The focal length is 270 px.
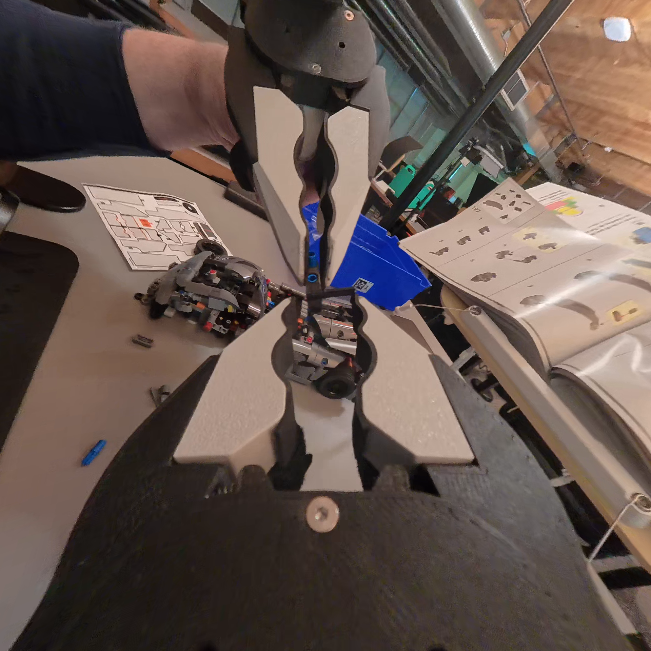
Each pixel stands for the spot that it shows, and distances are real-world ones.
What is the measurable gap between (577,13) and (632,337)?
5086mm

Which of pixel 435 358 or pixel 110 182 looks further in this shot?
pixel 110 182

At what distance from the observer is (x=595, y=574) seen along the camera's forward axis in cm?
40.9

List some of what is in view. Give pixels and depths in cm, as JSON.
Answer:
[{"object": "open instruction booklet", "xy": [528, 264], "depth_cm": 33.0}, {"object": "partly built grey car model", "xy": [211, 292], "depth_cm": 27.9}, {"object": "sticker sheet", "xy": [151, 229], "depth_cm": 36.1}]

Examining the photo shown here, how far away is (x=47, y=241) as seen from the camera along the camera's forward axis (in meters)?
0.245

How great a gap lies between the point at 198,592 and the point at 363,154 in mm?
181

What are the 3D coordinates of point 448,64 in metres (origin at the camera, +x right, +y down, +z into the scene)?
(2.163, -4.580, 4.794)

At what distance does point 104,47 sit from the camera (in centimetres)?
17.1

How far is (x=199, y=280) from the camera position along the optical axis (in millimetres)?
322

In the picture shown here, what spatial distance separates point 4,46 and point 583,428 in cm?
47.3

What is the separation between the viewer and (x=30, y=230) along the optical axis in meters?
0.263

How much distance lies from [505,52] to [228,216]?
6.613 m

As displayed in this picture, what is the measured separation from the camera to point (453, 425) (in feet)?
0.230

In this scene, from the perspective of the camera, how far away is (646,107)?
336.2 cm

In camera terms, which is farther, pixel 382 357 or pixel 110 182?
pixel 110 182

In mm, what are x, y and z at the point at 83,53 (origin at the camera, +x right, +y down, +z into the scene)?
(-150, -169, 170)

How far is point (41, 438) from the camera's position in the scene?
174 mm
